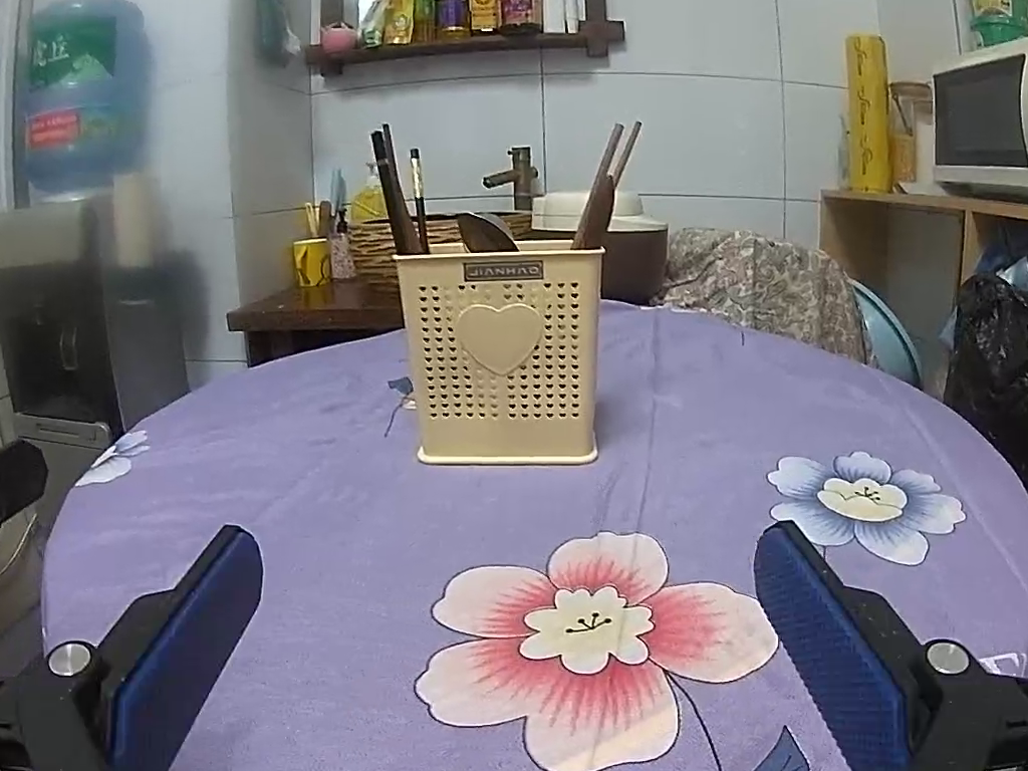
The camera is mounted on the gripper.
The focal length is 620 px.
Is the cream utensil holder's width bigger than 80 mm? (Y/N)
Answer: Y.
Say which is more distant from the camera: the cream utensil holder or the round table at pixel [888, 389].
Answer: The round table.
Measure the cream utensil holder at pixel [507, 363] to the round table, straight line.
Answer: 397 mm.
